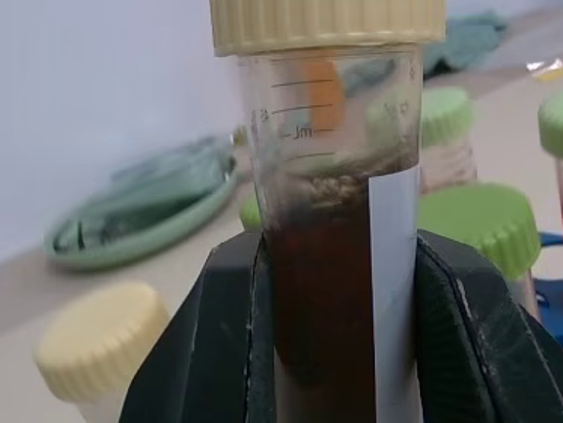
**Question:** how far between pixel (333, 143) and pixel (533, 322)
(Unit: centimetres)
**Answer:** 3.3 cm

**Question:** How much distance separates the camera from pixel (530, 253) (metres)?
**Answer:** 0.141 m

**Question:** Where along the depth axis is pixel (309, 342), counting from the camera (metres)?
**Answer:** 0.086 m

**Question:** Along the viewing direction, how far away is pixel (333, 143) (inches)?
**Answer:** 3.1 in

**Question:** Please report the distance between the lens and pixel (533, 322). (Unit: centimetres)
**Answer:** 6.9 cm

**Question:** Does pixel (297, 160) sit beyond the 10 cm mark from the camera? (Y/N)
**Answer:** N

